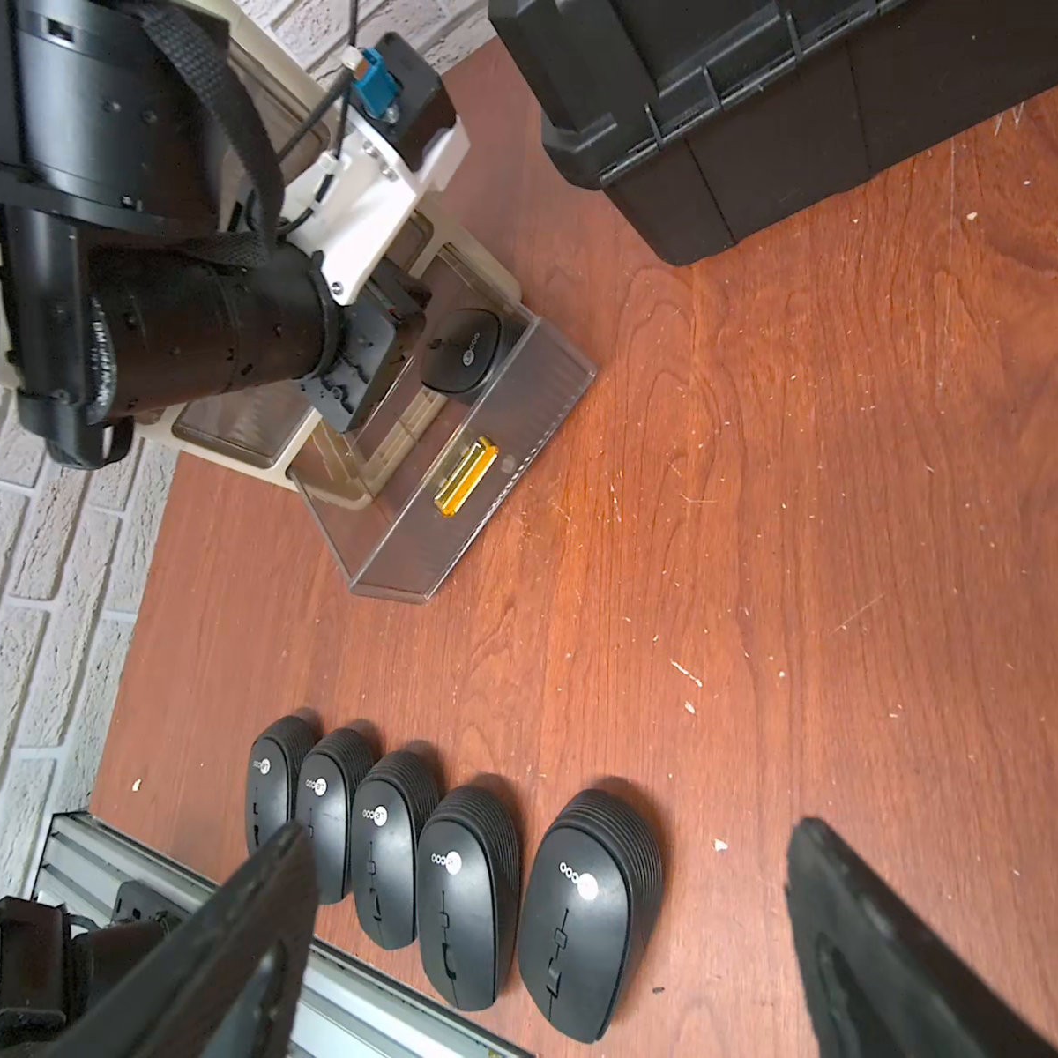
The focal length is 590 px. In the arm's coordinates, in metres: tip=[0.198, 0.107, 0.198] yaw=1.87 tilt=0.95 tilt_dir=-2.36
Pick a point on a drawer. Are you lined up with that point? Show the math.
Drawer: pixel (469, 512)
Spot straight below the gripper: (818, 793)
Error right in the image: about -0.184 m
Error up in the image: about 0.146 m
Image right, in the arm's axes = (cos(yaw), sin(yaw)) = (cos(1.87), sin(1.87)) = (-0.295, 0.956)
Image up, in the arm's axes = (-sin(yaw), cos(yaw)) = (-0.956, -0.295)
Move = error right * image right + error up * image up = -0.184 * (-0.295, 0.956) + 0.146 * (-0.956, -0.295) = (-0.085, -0.219) m
Goal = tip + move = (0.198, 0.107) + (-0.085, -0.219) = (0.113, -0.112) m
Distance to move = sqrt((-0.085)^2 + (-0.219)^2) = 0.235 m
Lined up (within 0.02 m)? 0.235 >= 0.02, so no
